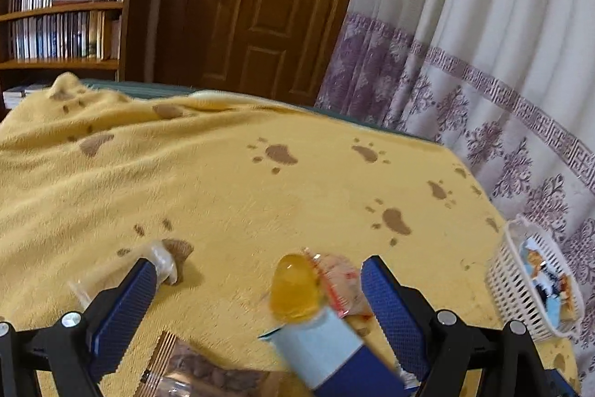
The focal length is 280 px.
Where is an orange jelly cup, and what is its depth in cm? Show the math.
Position in the image: (294, 288)
Endpoints: (269, 288), (325, 288)
Apparent span = 325 - 269 = 56 px
Actual span ≈ 3.7 cm
Depth = focal length · actual span / apparent span = 280 · 3.7 / 56 = 18.5 cm
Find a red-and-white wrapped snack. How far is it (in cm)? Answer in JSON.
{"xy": [342, 283], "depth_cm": 17.8}
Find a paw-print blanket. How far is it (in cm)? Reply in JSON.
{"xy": [216, 178], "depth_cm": 29.1}
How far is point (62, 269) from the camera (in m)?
0.17
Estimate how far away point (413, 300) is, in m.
0.08
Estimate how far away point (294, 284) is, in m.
0.17
